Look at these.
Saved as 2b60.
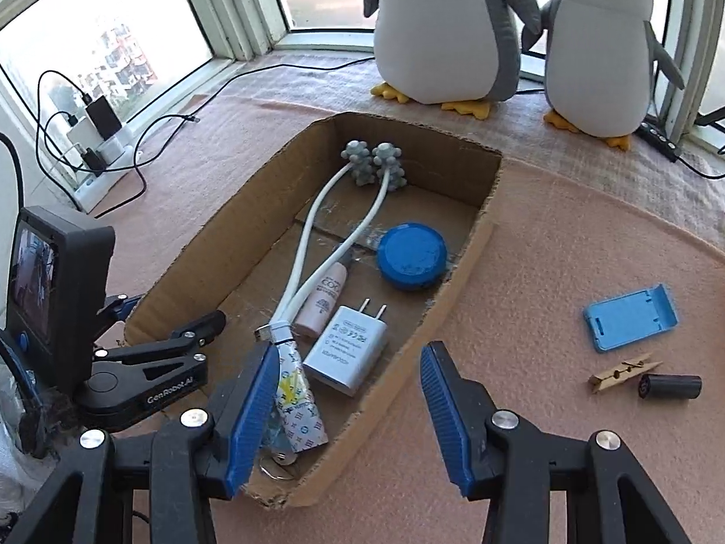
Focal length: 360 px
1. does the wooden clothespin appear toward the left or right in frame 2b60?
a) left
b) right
b
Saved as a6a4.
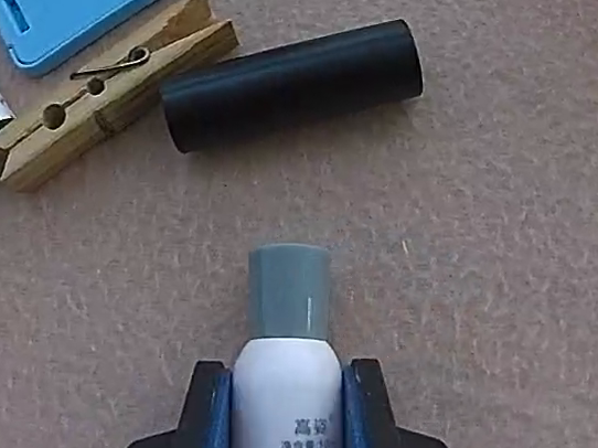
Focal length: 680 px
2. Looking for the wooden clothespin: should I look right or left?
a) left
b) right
a
